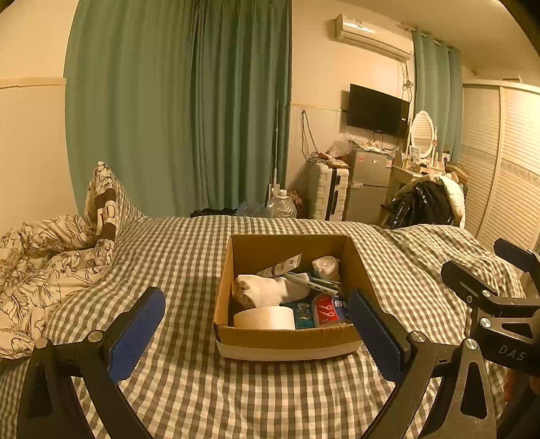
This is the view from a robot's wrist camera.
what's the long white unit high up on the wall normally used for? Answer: it's an air conditioner, used for cooling the room.
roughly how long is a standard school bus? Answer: about 11 to 12 metres
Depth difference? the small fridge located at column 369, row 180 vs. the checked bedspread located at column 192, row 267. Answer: roughly 136.7 cm
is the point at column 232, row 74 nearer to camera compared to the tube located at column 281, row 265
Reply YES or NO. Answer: NO
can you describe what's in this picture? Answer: a bedroom with a box of assorted items on a checked bedspread, robot grippers reaching in from the edges, and green curtains, a tv and a mirror in the background.
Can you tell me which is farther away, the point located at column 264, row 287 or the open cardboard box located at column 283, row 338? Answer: the point located at column 264, row 287
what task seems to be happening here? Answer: probably picking items from a box or packing them into it
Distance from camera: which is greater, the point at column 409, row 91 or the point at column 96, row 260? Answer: the point at column 409, row 91
